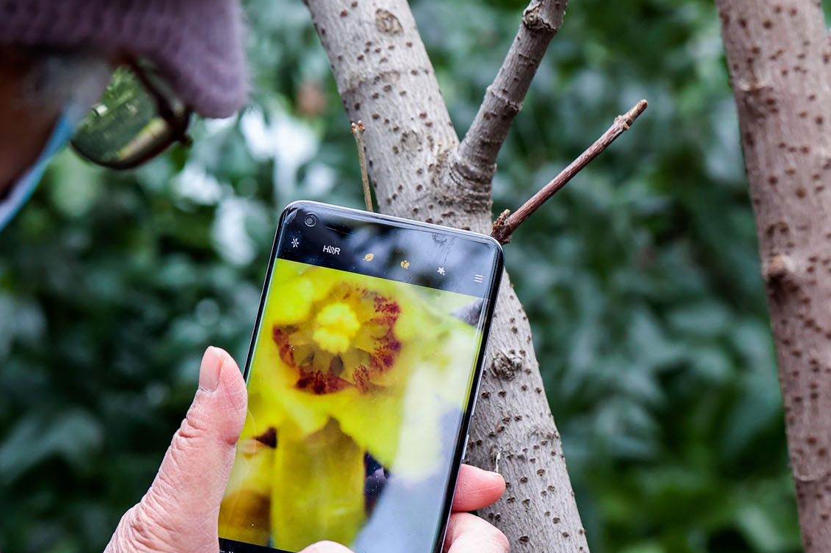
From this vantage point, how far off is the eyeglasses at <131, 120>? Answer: about 61.7 cm
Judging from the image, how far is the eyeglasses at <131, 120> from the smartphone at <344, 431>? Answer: about 13.5 cm
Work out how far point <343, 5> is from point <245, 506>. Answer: about 18.8 cm
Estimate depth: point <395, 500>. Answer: about 64.8 cm
